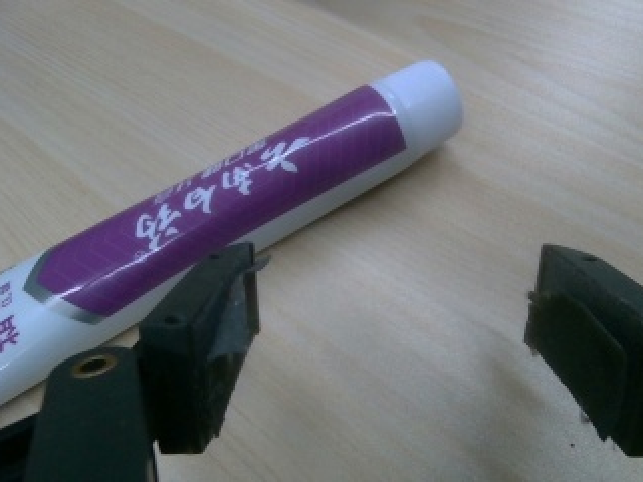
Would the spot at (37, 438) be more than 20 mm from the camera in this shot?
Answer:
yep
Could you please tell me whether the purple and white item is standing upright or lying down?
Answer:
Lying down
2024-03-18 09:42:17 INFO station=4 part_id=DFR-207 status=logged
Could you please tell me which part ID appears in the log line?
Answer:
The part ID in the log line is DFR-207.
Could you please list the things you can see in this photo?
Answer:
I can see a toothpaste tube and two dark gripper jaws over a light wood-grain surface.
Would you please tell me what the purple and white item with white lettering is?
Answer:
A toothpaste tube
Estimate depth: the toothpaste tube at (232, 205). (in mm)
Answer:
129 mm
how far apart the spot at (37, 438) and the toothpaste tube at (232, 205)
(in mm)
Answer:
84 mm
